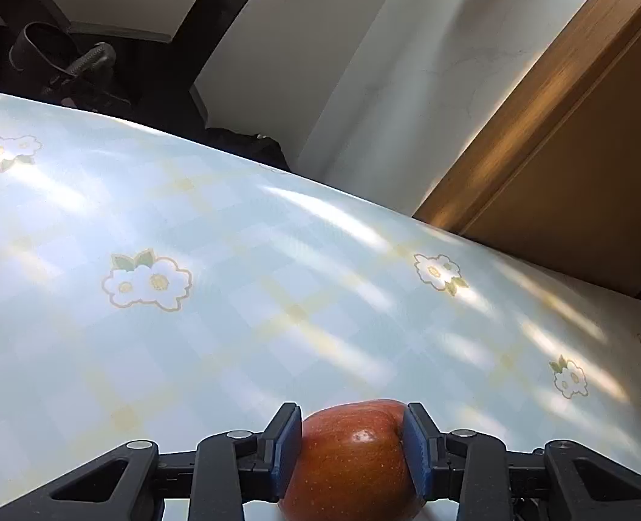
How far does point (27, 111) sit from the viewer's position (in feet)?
0.857

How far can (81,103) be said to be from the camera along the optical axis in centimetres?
38.5

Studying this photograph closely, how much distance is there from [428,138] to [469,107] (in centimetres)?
7.9

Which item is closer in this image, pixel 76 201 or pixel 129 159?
pixel 76 201

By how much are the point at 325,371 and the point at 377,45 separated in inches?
27.70

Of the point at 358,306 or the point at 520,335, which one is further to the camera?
the point at 520,335

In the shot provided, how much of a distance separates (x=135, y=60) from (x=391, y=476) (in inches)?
24.99

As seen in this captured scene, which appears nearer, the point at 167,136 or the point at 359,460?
the point at 359,460

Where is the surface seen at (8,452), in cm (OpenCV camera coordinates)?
(-12.7, 7.2, 13.8)

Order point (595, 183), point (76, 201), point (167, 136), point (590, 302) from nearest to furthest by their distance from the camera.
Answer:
point (76, 201), point (167, 136), point (595, 183), point (590, 302)

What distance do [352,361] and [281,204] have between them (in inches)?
4.64

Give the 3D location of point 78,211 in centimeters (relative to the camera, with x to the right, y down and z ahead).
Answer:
(-13.5, -3.0, 22.8)

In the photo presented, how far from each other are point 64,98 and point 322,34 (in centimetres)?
60.8

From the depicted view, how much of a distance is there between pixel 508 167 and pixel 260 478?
1.116 ft

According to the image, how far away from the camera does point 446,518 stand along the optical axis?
19.2 centimetres

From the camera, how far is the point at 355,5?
0.795 metres

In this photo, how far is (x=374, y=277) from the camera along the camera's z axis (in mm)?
291

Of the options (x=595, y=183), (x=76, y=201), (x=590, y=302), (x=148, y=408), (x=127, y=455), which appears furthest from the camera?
(x=590, y=302)

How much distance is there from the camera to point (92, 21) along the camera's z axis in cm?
77.4

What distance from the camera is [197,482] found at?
7.6cm

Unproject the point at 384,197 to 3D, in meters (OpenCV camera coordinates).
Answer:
(0.082, -0.082, 0.581)

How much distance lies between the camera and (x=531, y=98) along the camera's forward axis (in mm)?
333

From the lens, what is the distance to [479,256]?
0.367 metres
